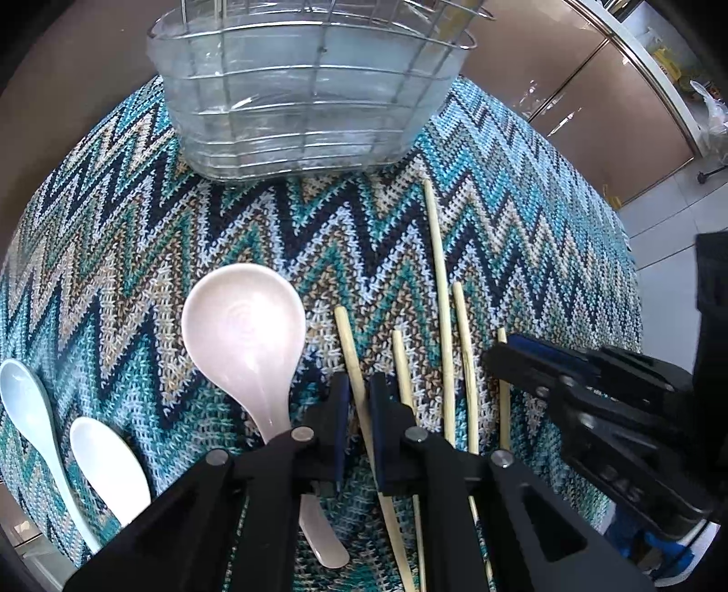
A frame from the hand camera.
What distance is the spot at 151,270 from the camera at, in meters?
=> 0.11 m.
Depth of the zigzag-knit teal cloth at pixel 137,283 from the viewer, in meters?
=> 0.11 m.
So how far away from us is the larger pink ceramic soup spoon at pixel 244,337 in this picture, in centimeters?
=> 10 cm.
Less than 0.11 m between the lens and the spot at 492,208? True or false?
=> False.
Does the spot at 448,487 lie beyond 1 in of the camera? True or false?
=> True.
